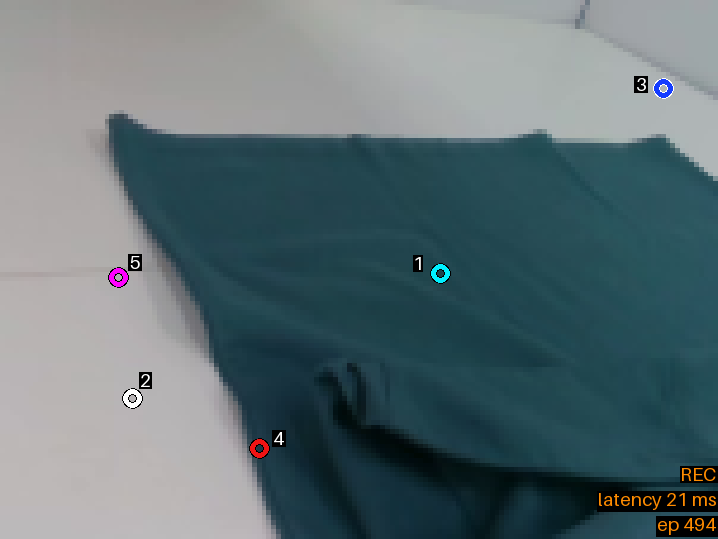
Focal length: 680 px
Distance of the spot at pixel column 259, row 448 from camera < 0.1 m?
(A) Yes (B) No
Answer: (B) No
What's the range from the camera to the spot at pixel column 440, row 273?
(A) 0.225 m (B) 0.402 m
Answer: (B) 0.402 m
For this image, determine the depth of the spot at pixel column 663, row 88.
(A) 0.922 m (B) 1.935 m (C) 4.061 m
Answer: (A) 0.922 m
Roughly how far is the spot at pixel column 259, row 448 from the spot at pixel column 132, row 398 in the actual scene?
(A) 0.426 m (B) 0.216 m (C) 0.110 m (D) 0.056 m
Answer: (D) 0.056 m
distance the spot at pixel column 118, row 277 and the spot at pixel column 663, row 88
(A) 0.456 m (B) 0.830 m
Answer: (B) 0.830 m
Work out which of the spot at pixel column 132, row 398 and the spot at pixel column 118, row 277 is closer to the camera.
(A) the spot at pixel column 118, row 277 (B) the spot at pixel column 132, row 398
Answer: (B) the spot at pixel column 132, row 398
